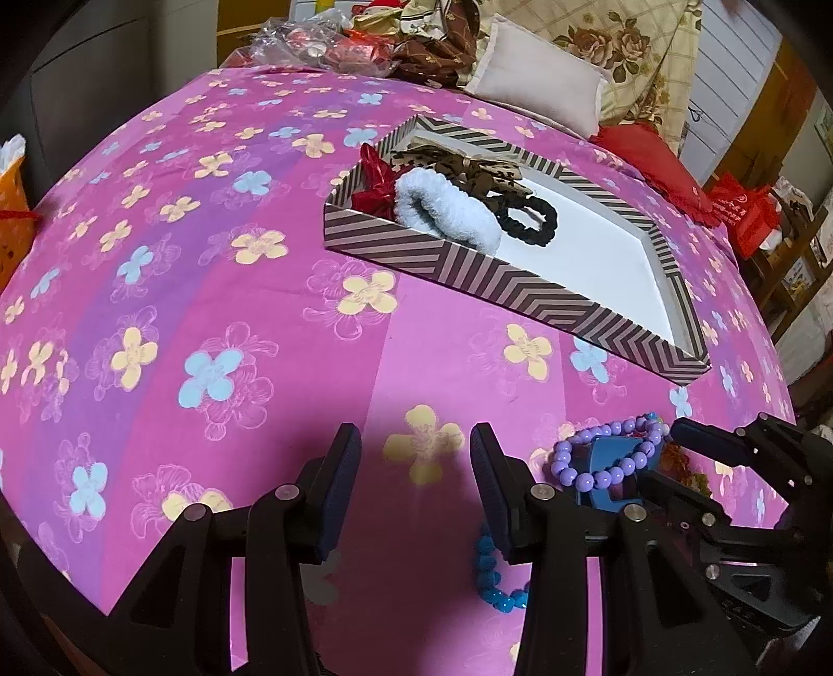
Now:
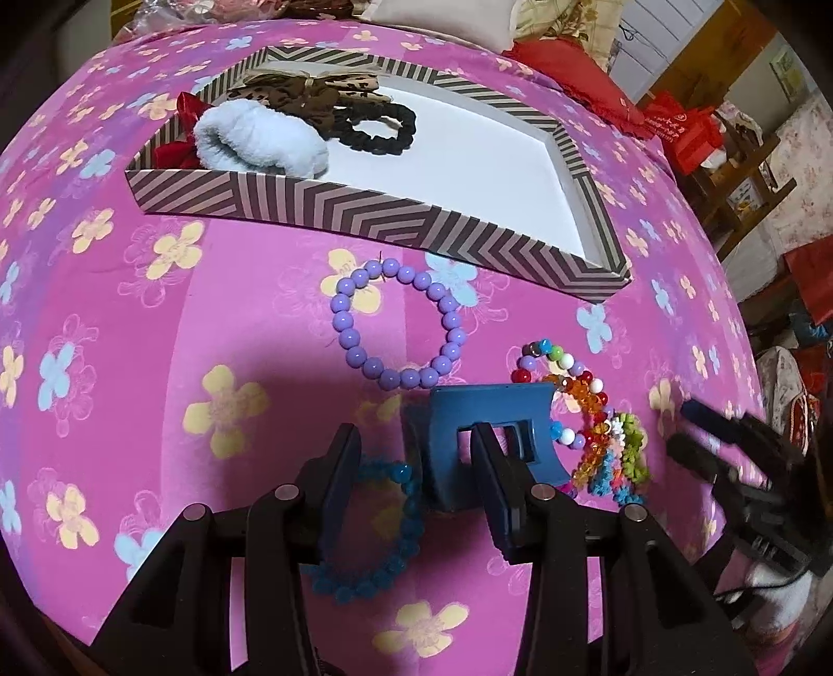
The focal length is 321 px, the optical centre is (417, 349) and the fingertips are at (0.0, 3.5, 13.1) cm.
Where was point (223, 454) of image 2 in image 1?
[420, 481]
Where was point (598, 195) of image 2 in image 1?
[687, 293]
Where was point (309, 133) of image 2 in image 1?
[492, 219]
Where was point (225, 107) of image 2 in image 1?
[425, 176]
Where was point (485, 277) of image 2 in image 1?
[612, 360]
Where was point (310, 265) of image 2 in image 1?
[494, 334]
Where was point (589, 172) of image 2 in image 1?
[680, 272]
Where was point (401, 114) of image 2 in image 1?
[544, 209]
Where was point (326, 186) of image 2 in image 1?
[521, 273]
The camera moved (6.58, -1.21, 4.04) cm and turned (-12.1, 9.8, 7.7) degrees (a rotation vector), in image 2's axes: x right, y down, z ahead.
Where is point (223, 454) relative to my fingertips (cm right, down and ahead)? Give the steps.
Match in image 1: (420, 481)
Lens distortion: too large to triangulate
Depth by eye ≈ 11.4 cm
Right of the camera ≈ -8.3 cm
Down from the camera ≈ 4.5 cm
From the fingertips = (right, down, depth) - fingertips = (-8.3, 4.5, 11.4) - (0.0, 3.5, 13.1) = (-8.3, 1.0, -1.7) cm
Would the fingertips close on that exact spot? no
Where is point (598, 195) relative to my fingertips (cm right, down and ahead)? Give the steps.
Match in image 1: (687, 293)
Lens distortion: too large to triangulate
Depth by eye ≈ 21.6 cm
Right of the camera ≈ 15.3 cm
Down from the camera ≈ -13.0 cm
From the fingertips = (right, down, depth) - fingertips = (15.3, -13.0, 21.6) - (0.0, 3.5, 13.1) = (15.3, -16.5, 8.5) cm
Would the fingertips close on that exact spot? no
